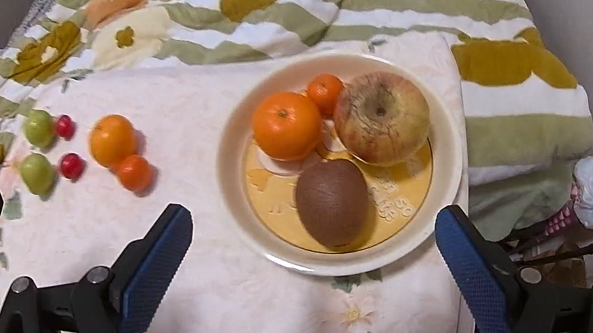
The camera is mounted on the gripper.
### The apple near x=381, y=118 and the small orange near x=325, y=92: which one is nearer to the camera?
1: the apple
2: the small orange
1

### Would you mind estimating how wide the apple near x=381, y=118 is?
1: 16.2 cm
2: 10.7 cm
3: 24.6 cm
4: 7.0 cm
4

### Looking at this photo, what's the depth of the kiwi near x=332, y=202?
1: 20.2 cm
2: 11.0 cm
1

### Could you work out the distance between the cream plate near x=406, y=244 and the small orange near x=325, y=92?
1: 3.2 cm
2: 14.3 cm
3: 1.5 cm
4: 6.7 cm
2

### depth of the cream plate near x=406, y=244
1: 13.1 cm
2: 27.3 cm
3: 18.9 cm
3

